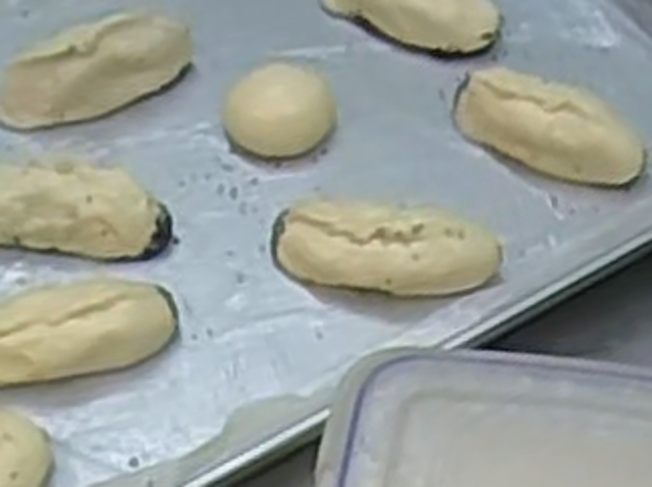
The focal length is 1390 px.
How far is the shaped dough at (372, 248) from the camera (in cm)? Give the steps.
Opposite edges: (271, 241), (502, 261)
Actual span ~ 11.4 cm
Span in the image = sqrt((502 - 271)**2 + (261 - 241)**2) = 232 px
Distance = focal length * actual span / span in the image = 1390 * 11.4 / 232 = 68.3 cm
